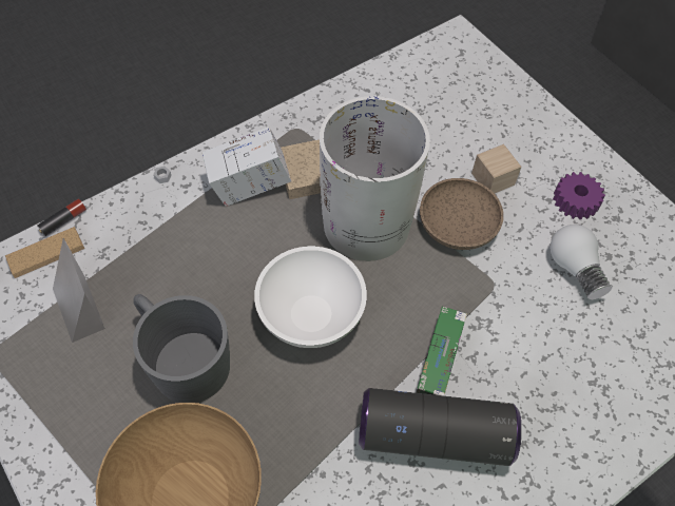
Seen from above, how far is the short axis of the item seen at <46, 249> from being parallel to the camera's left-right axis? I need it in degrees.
59
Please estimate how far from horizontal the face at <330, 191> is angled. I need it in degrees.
89
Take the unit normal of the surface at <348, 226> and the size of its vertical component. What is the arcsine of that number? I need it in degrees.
2
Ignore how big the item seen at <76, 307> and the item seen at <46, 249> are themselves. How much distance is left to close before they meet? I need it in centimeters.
3.0
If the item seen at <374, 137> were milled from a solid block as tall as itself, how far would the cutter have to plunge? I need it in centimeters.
13.7
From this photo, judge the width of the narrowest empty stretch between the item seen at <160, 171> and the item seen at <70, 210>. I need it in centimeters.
7.9
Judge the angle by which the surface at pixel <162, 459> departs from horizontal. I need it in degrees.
50
